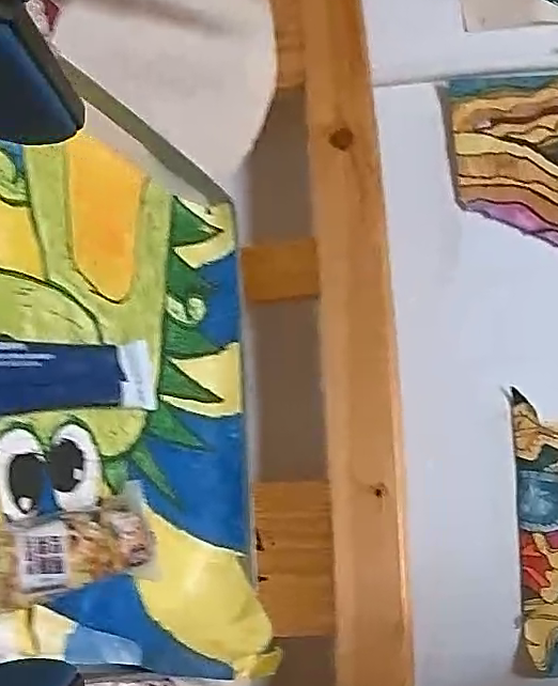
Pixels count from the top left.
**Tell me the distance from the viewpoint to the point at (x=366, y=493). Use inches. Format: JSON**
{"estimate_in": 22.8}

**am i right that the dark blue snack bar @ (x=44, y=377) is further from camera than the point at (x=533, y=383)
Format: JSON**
{"estimate": false}

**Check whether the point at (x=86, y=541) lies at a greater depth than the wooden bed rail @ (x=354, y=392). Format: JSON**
{"estimate": false}

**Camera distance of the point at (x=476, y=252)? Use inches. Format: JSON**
{"estimate_in": 26.2}

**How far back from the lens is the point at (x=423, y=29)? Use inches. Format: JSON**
{"estimate_in": 28.2}

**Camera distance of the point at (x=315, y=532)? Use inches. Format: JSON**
{"estimate_in": 22.9}

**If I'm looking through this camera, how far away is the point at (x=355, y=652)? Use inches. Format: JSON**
{"estimate_in": 21.9}

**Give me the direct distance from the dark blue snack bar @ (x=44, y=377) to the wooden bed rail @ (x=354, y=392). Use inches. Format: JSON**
{"estimate_in": 10.0}

